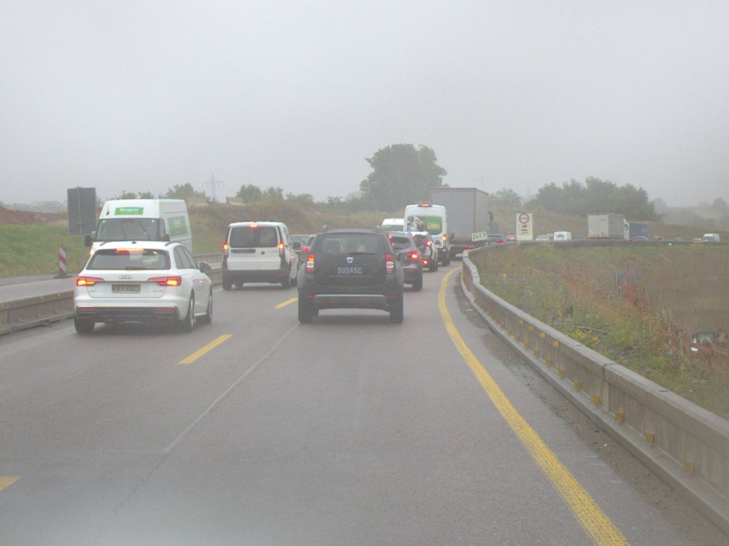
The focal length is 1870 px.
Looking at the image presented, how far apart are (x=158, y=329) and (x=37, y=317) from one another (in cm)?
298

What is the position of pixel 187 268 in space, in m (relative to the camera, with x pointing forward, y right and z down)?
(27.99, -2.64, -0.07)

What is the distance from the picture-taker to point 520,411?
52.8ft

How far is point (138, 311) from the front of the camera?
90.5 feet

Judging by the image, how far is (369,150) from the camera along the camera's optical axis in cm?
3103

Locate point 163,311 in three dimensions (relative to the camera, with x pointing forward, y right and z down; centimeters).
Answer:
(2735, -294, 56)

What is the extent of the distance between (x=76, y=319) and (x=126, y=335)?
5160mm

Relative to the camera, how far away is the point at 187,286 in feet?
91.0

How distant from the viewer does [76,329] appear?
1092 inches

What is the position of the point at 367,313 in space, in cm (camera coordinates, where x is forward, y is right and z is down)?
(3104, 5, 66)

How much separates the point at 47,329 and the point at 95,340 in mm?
742

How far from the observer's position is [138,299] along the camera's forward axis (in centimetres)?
2754

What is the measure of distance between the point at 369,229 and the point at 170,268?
4475 mm

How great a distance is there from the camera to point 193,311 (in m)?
27.8

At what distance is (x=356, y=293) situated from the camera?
3091cm

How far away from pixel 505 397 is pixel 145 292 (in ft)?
36.1

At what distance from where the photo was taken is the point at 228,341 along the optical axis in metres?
26.4
